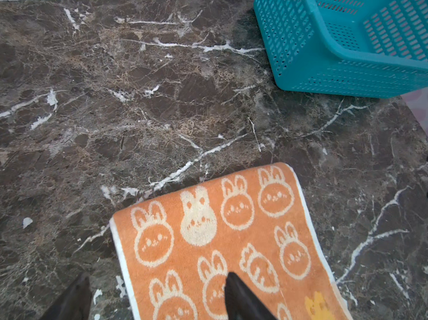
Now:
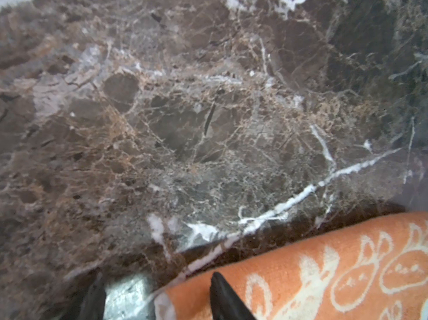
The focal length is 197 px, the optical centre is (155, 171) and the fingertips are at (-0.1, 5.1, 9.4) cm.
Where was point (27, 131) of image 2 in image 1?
[47, 161]
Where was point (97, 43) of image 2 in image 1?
[70, 127]
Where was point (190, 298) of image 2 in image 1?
[121, 217]
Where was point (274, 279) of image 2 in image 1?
[165, 201]
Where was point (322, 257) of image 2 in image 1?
[194, 189]
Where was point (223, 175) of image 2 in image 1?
[135, 164]
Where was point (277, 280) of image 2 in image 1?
[167, 201]
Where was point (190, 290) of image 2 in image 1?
[121, 214]
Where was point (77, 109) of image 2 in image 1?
[65, 150]
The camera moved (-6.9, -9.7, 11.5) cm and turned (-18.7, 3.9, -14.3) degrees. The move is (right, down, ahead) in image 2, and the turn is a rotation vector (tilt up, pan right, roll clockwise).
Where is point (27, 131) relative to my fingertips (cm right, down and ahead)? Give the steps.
Match in image 1: (47, 161)
Lens distortion: small
With the camera's turn undone = (47, 161) rotated by (18.7, -3.9, 14.3) degrees = (32, 58)
Disparity in y = 58 - 131 = -73 px
Pixels from centre = 58 - 171 = -113 px
Depth = (focal length * move down - pixels from centre * move ahead) / disparity = (197 * (-9.7) - (-113) * 11.5) / (-73) = (-1910.9 - (-1299.5)) / (-73) = -611.4 / (-73) = 8.4 cm
Right of the camera = (x - centre x) * depth / focal length = (27 - 155) * 8.4 / 197 = -5.5 cm
Down from the camera = (y - centre y) * depth / focal length = (131 - 171) * 8.4 / 197 = -1.7 cm
From the fingertips = (right, down, depth) - fingertips = (-5.5, -1.7, 8.4) - (-0.1, 5.1, 9.4) = (-5.4, -6.8, -1.0) cm
Between the fingers? no
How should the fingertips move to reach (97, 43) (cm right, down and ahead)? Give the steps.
Match in image 1: (70, 127)
Lens distortion: small
With the camera's turn undone = (70, 127) rotated by (18.7, -3.9, 14.3) degrees = (63, 22)
Disparity in x = 63 - 97 = -34 px
Pixels from centre = 63 - 155 = -92 px
Depth = (focal length * move right - pixels from centre * move ahead) / disparity = (197 * (-6.9) - (-92) * 11.5) / (-34) = (-1359.3 - (-1058)) / (-34) = -301.3 / (-34) = 8.9 cm
Right of the camera: about -2.6 cm
Down from the camera: about -5.4 cm
From the fingertips = (right, down, depth) - fingertips = (-2.6, -5.4, 8.9) - (-0.1, 5.1, 9.4) = (-2.5, -10.5, -0.5) cm
Between the fingers? no
